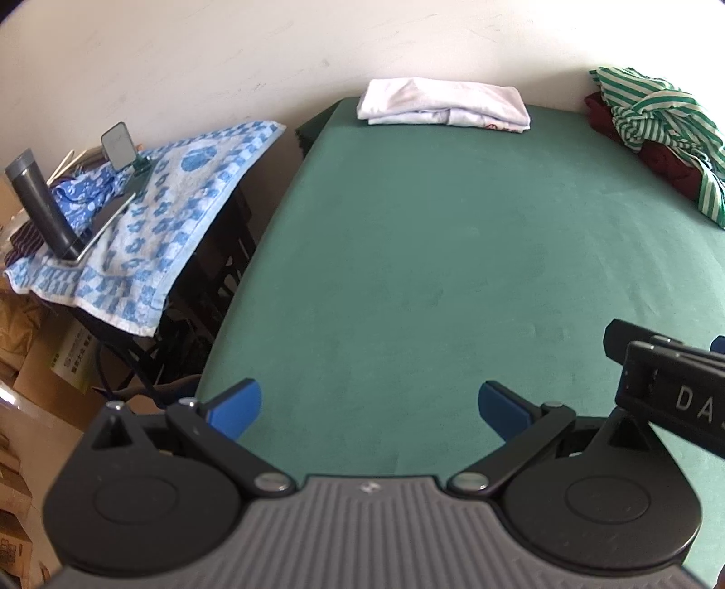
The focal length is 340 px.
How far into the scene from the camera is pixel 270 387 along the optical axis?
226 millimetres

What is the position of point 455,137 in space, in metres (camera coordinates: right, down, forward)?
(0.114, -0.232, 0.423)

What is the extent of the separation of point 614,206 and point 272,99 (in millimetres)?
625

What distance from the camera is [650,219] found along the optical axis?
306mm

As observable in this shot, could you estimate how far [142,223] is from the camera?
0.394 m

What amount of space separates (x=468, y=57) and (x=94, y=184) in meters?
0.756

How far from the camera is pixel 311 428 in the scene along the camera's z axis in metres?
0.206

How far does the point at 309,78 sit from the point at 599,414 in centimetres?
67.2

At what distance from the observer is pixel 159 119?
1.916 feet

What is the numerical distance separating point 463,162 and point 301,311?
27.1 cm

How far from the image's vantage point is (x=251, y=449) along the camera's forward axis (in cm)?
19.9

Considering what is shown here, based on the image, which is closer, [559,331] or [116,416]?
[116,416]

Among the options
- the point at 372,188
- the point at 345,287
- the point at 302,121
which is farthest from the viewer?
the point at 302,121

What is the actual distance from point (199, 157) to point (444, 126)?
40.5 cm

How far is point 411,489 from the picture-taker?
59 mm

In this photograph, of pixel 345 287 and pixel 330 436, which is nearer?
pixel 330 436

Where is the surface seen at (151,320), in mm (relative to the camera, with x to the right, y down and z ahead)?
(-242, 18, 312)

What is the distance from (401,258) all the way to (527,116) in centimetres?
35.0

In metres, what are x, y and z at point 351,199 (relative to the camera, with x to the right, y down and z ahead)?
(-0.023, -0.111, 0.347)

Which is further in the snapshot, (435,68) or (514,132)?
(435,68)

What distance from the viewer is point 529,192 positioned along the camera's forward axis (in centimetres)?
33.9

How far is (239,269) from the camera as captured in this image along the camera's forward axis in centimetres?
64.8

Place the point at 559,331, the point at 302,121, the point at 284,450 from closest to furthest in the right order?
the point at 284,450, the point at 559,331, the point at 302,121
